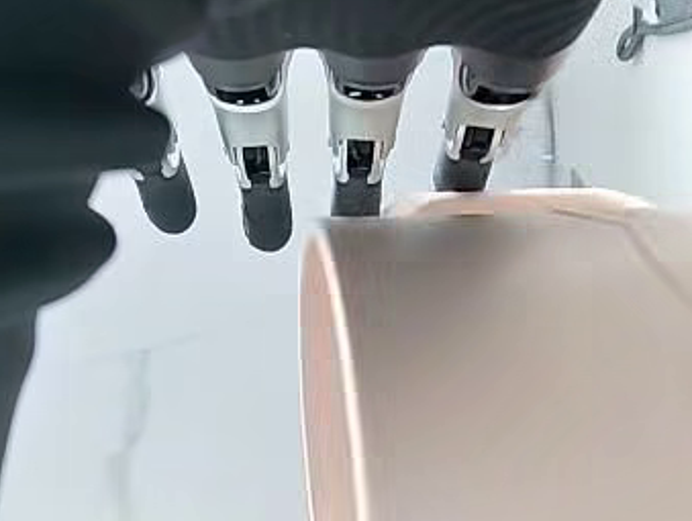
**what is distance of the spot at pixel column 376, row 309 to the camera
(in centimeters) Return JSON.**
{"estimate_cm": 8.1}

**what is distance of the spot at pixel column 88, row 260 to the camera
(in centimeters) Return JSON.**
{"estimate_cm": 6.5}

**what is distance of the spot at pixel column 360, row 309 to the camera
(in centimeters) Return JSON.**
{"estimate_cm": 8.0}

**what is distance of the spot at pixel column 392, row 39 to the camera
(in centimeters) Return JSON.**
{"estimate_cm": 8.8}

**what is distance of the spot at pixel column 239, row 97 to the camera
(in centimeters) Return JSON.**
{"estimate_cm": 12.6}

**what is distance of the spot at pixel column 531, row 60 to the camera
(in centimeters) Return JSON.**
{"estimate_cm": 10.2}

